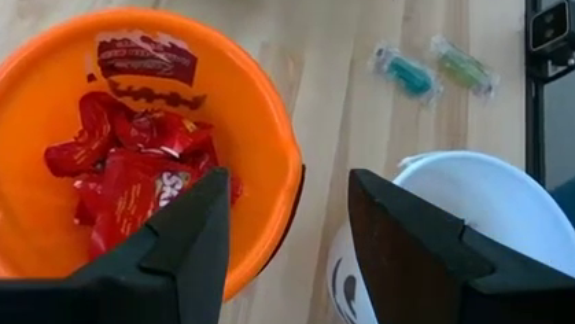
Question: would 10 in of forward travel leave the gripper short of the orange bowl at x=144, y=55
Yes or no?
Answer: No.

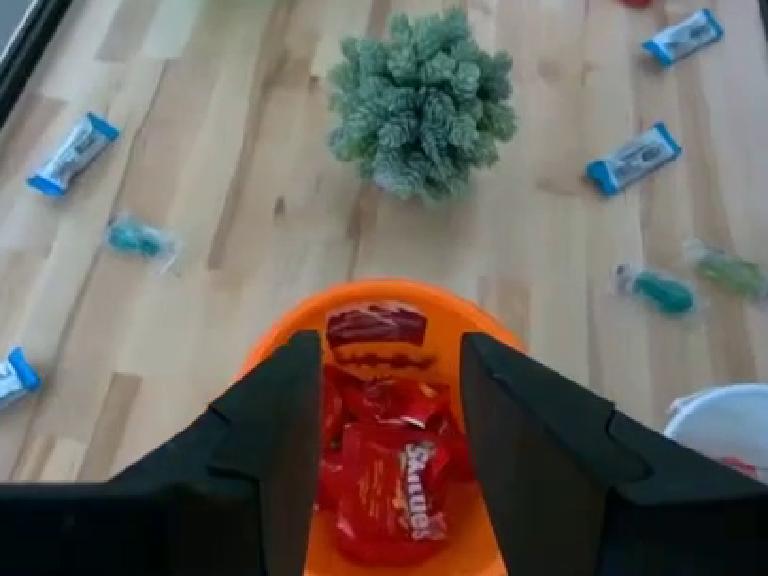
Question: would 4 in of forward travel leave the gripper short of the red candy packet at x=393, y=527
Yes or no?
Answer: Yes.

